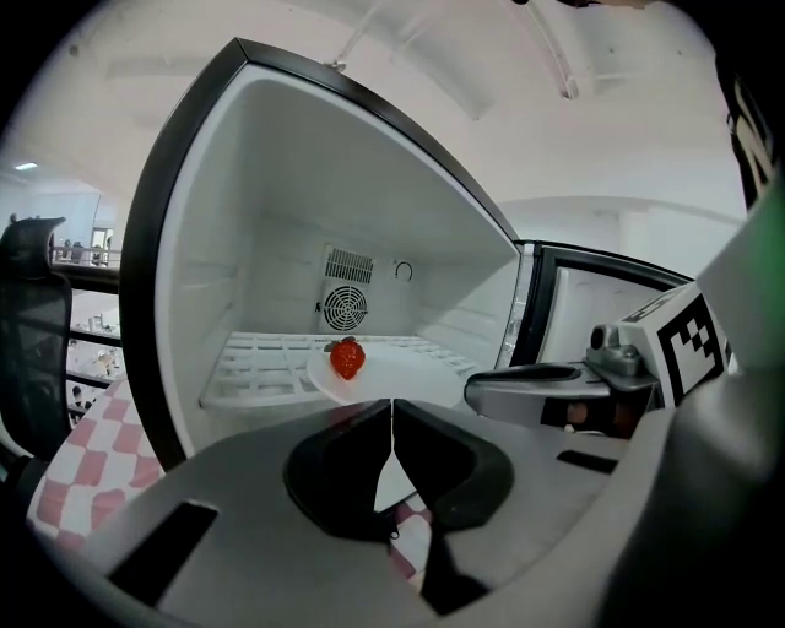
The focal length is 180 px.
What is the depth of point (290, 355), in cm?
19.4
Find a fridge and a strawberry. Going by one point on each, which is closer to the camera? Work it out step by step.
Fridge: at (298, 216), depth: about 23.8 cm
Strawberry: at (347, 356), depth: about 16.3 cm
Compare the depths: 16.3 < 23.8
Closer: strawberry
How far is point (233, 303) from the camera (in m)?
0.199
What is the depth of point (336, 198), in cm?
18.1
